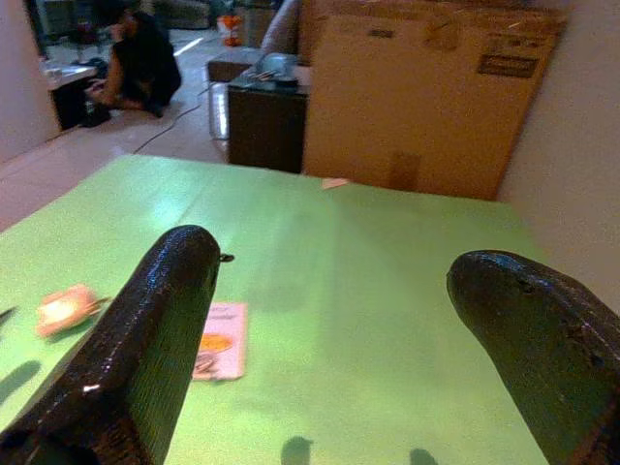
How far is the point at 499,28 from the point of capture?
50.3 cm

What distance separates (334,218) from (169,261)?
1.434ft

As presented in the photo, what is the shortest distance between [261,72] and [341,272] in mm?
855

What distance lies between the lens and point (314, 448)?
0.251m

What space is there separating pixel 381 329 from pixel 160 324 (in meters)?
0.306

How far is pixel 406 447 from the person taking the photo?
0.850ft

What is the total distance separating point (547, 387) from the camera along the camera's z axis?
72mm

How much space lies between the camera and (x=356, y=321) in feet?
1.165

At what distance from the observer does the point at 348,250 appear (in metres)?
0.452

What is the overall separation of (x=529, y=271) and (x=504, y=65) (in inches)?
21.67

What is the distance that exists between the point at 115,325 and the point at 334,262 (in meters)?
0.374

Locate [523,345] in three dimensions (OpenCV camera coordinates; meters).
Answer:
(0.043, 0.023, 0.078)

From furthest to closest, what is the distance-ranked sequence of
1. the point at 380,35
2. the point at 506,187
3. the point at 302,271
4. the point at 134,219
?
1. the point at 506,187
2. the point at 380,35
3. the point at 134,219
4. the point at 302,271

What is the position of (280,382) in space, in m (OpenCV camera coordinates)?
(-0.022, 0.112, 0.291)

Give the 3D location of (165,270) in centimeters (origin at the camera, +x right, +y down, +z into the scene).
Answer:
(-2.8, 0.7, 7.5)

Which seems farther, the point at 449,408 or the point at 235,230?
the point at 235,230

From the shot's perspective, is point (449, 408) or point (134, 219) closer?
point (449, 408)

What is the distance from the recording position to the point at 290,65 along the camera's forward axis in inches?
46.57

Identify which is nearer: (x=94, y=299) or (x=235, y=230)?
(x=94, y=299)

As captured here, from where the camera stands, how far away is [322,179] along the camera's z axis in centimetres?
60.8

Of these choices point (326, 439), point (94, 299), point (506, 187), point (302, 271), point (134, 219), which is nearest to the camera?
point (326, 439)

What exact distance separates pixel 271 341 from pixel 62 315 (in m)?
0.162

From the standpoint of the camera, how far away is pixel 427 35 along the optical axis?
20.41 inches
